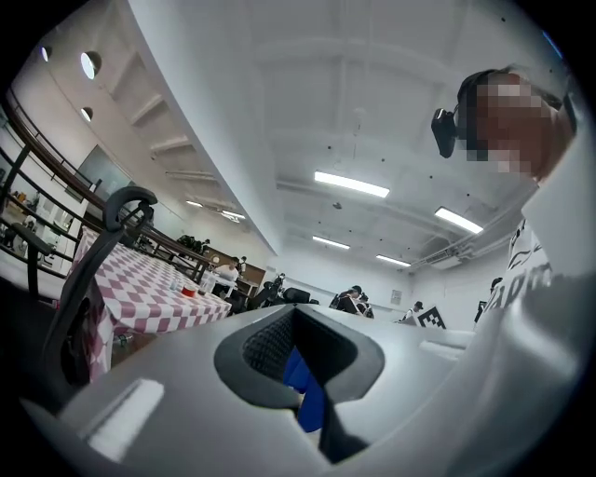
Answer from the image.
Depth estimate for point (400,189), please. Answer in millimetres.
Approximately 2599 millimetres

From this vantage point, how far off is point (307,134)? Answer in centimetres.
Approximately 237.4 centimetres

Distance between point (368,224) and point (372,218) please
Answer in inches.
Approximately 13.1 inches

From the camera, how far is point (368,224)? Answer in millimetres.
Approximately 3877 millimetres

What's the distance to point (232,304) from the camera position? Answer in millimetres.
Approximately 2291 millimetres

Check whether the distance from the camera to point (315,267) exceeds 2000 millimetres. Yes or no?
Yes

